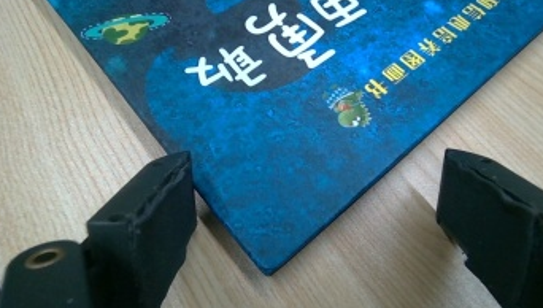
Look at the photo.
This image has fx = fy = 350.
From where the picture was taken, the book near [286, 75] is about 108 mm away.
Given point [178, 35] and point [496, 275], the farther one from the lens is point [178, 35].
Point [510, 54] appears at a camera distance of 118 mm.
